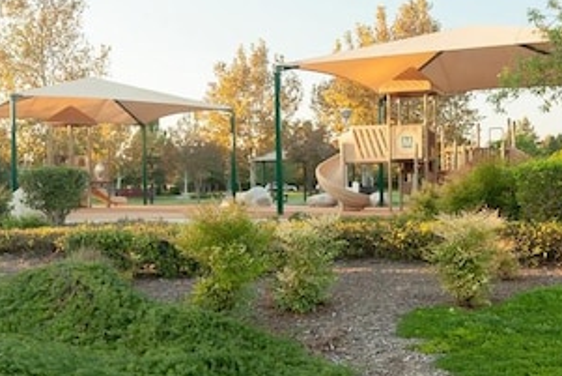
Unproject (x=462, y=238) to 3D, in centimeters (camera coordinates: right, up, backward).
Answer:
(121, -33, -460)

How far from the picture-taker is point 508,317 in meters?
4.26

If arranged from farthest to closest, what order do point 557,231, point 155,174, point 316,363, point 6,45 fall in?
point 155,174 > point 6,45 > point 557,231 > point 316,363

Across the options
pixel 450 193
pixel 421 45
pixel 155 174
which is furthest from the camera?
pixel 155 174

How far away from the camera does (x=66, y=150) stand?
24085mm

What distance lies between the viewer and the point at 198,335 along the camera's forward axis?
376 cm

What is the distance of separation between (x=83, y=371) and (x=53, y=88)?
412 inches

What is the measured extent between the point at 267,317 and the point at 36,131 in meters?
20.5

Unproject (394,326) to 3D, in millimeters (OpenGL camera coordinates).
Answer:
(709, -856, -4320)

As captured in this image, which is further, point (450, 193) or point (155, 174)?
point (155, 174)

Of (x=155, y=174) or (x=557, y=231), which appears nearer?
(x=557, y=231)

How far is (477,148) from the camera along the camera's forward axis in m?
11.9

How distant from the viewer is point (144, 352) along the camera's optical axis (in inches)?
143

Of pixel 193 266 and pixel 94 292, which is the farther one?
pixel 193 266

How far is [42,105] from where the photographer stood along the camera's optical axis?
15.0 meters

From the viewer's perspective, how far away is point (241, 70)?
88.7 ft

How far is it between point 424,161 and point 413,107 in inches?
378

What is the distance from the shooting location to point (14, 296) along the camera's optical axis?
182 inches

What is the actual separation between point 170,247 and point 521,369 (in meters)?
3.62

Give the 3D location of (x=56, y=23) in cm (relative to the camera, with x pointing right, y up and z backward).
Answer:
(-681, 502, -2181)

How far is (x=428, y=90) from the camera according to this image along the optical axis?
12.4m

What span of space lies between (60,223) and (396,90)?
20.2 feet

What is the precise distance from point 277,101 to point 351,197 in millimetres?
3049
